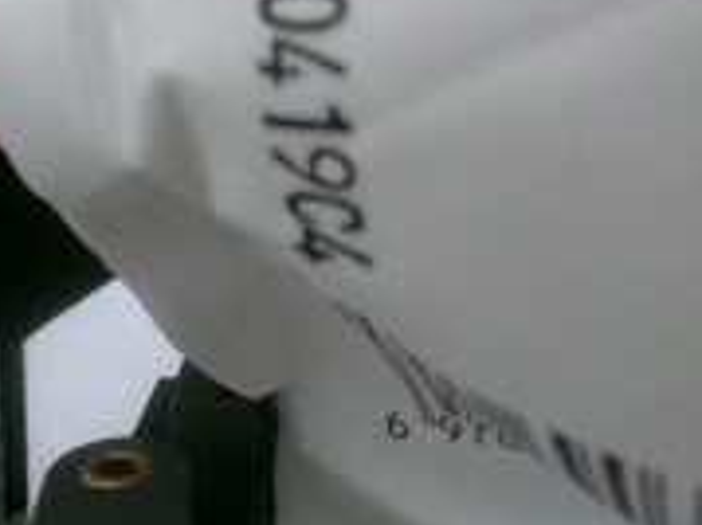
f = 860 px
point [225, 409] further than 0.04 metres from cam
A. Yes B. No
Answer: A
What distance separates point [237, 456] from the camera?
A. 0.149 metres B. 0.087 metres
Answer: B
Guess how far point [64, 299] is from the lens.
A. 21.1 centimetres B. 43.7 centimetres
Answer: B
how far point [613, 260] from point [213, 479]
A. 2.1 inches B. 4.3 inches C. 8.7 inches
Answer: A
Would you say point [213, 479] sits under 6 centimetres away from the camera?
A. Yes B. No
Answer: B
